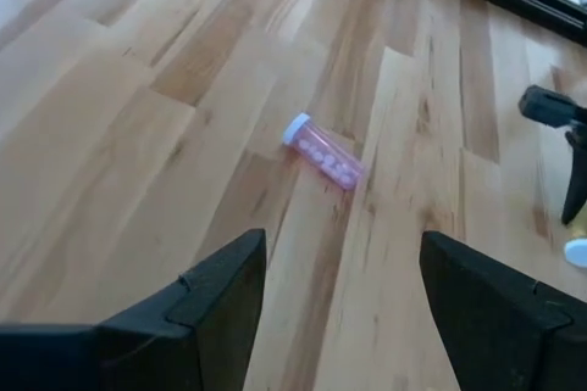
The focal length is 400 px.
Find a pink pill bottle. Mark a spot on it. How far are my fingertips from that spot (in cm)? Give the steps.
Where the fingertips would meet: at (351, 250), depth: about 11.0 cm
Pink pill bottle: at (324, 155), depth: about 29.5 cm
Forward = object depth - fingertip depth = 29.5 - 11.0 = 18.5 cm
Right of the fingertips: about -0.4 cm
Down from the fingertips: about -3.8 cm
Distance = sqrt(forward^2 + right^2 + down^2) = sqrt(18.5^2 + (-0.4)^2 + (-3.8)^2) = 18.9 cm
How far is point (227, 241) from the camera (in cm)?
24.8
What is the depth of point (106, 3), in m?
0.322
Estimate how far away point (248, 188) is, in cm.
27.3
